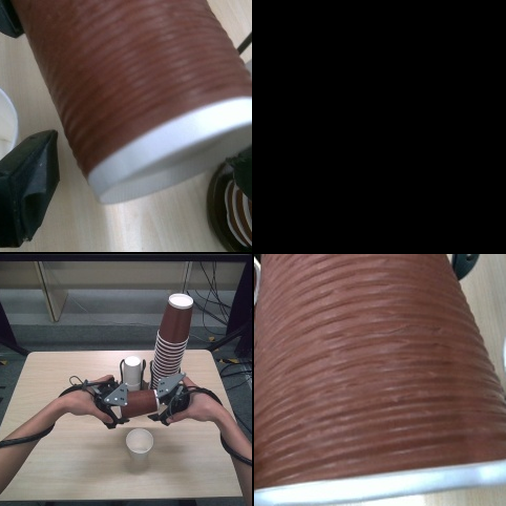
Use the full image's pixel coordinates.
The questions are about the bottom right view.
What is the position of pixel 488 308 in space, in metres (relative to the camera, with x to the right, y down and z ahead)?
(0.091, -0.060, 0.252)

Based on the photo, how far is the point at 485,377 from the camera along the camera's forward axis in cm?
7.5

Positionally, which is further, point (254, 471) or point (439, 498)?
point (439, 498)

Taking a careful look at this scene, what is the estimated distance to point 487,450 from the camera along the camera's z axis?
0.06 m

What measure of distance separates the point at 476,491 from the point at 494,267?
7.49 inches

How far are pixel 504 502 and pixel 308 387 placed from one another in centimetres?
18.5

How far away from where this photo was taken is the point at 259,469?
63mm

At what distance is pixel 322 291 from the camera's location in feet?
0.23

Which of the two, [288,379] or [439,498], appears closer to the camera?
[288,379]

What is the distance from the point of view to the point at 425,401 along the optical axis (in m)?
0.06

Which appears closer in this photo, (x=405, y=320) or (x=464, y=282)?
(x=405, y=320)

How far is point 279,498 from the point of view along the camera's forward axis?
0.184 feet

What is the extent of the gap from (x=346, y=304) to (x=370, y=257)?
15mm

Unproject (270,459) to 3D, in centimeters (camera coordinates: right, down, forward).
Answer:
(-2.5, 1.8, 6.2)

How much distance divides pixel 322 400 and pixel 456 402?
0.03 meters

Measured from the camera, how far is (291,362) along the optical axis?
67 mm

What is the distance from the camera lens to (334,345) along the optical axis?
6.4cm
